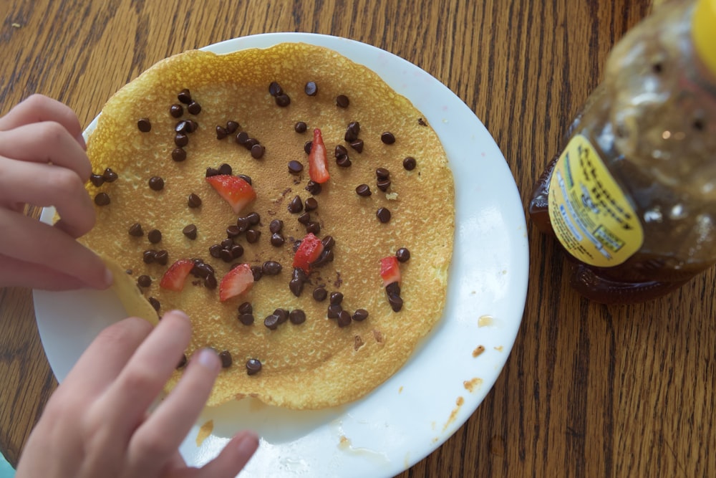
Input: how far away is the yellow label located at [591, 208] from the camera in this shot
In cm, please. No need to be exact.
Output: 34
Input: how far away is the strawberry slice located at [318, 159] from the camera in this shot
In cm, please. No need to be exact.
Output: 42
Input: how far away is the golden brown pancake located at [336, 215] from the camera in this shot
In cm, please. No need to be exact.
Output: 42
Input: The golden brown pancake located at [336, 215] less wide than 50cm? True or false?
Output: true
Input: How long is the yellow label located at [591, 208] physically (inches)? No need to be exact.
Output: 2
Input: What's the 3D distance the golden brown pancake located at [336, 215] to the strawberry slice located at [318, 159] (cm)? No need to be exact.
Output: 3
